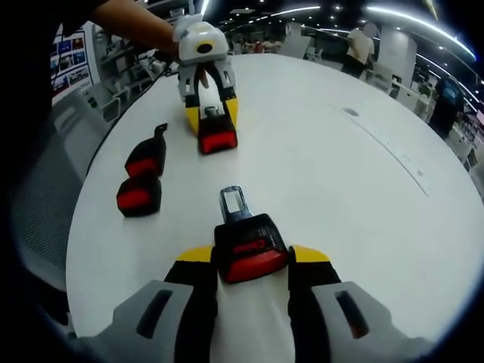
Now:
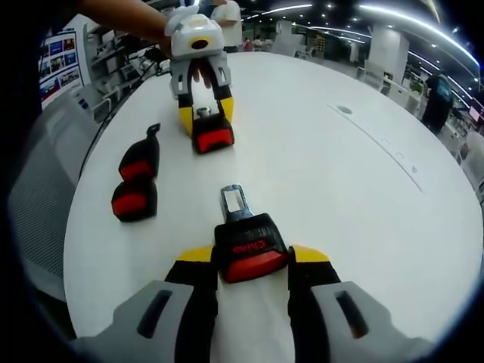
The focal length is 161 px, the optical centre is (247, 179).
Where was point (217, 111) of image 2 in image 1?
[223, 112]
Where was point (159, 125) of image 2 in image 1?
[166, 124]
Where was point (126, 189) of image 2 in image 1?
[131, 185]
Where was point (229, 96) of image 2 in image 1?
[234, 97]
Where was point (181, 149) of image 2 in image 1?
[187, 148]
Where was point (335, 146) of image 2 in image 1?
[339, 148]
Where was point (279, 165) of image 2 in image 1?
[282, 166]
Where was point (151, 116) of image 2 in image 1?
[159, 114]
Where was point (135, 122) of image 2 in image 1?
[143, 121]
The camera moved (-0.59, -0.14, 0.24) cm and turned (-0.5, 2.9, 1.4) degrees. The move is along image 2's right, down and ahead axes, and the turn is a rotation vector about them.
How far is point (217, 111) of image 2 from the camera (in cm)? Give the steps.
Match in image 1: (223, 112)
Lens distortion: too large to triangulate
Depth by eye ~ 29.3 cm
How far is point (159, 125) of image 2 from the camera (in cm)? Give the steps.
Match in image 1: (166, 124)
Lens distortion: too large to triangulate
Depth by eye ~ 27.0 cm
